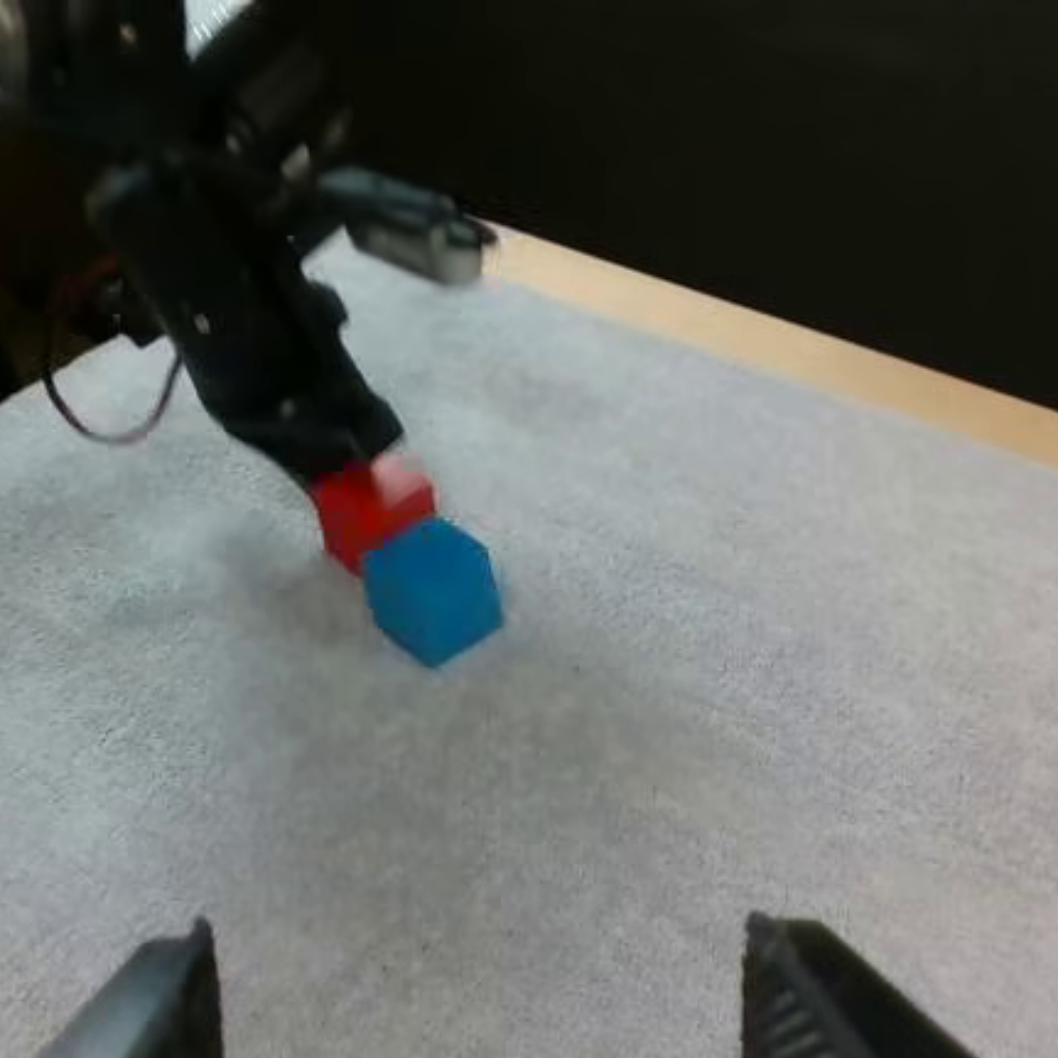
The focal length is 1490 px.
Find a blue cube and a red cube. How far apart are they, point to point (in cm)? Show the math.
Blue cube: pixel (435, 602), depth ≈ 59.1 cm
Red cube: pixel (369, 504), depth ≈ 62.4 cm
Difference across the image ≈ 4.9 cm
Depth difference = 62.4 − 59.1 = 3.3 cm
Straight-line distance = √(difference across the image² + depth difference²) = √(4.9² + 3.3²) = 5.9 cm
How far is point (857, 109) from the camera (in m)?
0.827
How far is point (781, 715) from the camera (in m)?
0.564
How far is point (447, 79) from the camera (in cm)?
103.6
